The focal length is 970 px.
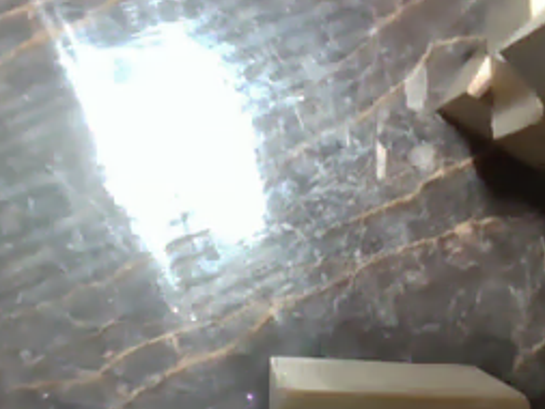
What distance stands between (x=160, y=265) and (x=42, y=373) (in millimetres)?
66

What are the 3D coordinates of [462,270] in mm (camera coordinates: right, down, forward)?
(78, 27, 407)

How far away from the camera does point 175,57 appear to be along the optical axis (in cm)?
40.4

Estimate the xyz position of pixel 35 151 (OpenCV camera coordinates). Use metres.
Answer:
(-0.098, -0.022, 0.399)

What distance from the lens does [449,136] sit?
0.41 metres

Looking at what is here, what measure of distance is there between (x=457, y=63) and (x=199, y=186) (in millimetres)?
118

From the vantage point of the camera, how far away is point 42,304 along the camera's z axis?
15.61 inches

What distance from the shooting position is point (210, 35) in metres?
0.41

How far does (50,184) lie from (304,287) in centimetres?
11.3

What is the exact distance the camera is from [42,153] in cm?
39.9

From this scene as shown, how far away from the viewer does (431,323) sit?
405 mm

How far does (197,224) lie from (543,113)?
152mm

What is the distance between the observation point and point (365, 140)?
1.335ft

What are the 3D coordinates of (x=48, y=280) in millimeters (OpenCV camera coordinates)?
(-93, 32, 397)

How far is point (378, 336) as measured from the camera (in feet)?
1.32

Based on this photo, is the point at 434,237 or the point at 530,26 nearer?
the point at 530,26

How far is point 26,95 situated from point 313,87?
0.12m

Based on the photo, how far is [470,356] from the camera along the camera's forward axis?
406mm

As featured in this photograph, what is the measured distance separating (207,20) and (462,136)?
11.5cm

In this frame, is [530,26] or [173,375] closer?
[530,26]

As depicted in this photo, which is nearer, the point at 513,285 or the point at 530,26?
the point at 530,26
